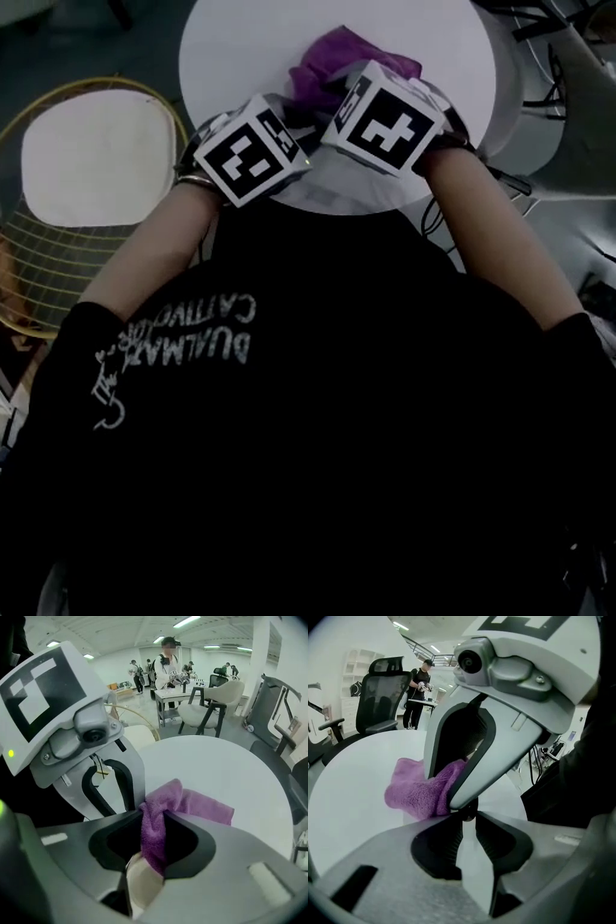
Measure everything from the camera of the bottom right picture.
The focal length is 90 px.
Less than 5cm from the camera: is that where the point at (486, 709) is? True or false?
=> false
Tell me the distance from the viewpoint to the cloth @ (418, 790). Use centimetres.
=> approximately 9cm
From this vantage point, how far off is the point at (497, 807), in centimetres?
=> approximately 19cm
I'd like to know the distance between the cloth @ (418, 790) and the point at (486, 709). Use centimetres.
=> approximately 10cm
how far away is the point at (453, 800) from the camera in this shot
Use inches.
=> approximately 4in
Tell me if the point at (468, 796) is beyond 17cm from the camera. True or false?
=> false
